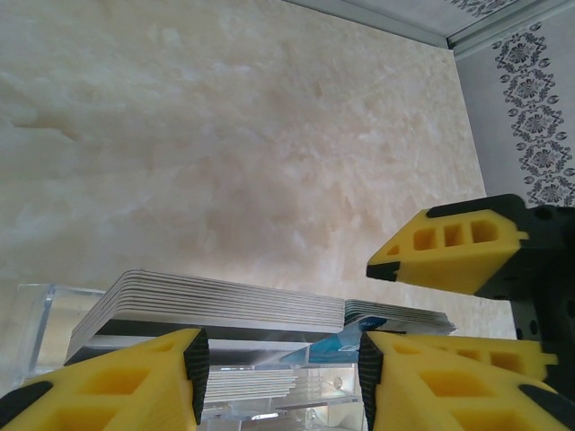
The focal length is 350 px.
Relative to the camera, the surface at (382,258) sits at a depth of 163 millimeters.
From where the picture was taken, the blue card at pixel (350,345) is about 170 millimeters away.
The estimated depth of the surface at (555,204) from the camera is 581 millimeters.
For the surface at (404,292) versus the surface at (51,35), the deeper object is the surface at (404,292).
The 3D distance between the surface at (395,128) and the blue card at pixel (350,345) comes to 316 millimeters.
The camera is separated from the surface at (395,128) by 418 millimeters.
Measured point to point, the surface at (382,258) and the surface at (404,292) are 242 millimeters apart.
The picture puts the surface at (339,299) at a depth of 139 millimeters.
